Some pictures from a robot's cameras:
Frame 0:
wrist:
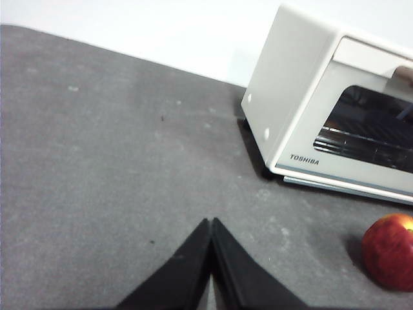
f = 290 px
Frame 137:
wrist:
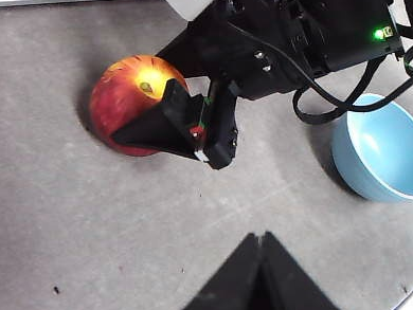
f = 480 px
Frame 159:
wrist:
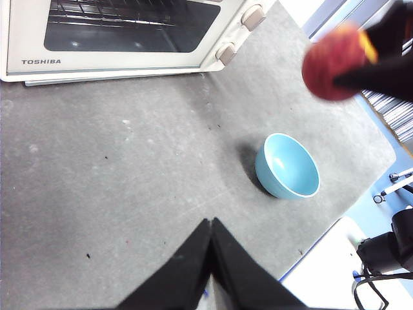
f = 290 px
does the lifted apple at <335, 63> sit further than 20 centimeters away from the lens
yes
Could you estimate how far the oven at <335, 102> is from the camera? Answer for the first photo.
roughly 33.2 centimeters
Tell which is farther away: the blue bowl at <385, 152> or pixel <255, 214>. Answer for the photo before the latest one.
the blue bowl at <385, 152>
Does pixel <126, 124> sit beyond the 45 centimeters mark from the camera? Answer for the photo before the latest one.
no
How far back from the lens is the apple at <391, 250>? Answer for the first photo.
roughly 28.5 centimeters
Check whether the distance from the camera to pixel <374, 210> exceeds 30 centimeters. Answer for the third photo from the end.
yes
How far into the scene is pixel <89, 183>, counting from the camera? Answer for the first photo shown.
roughly 30.0 centimeters
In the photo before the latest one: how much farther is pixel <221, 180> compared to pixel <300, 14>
roughly 12.9 centimeters
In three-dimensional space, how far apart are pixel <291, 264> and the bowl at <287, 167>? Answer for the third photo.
roughly 17.4 centimeters
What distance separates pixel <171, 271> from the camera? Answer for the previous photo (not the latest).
roughly 36.5 centimeters
